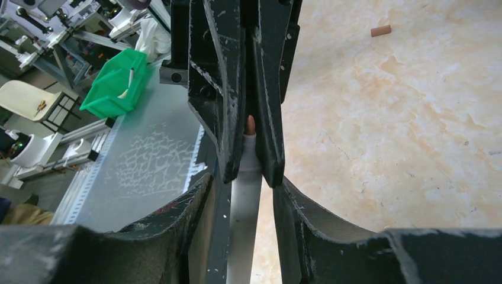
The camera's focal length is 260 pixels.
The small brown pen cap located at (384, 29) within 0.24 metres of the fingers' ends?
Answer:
Nope
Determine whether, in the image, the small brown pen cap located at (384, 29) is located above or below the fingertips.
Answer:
Above
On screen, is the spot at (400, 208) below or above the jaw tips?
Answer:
Below
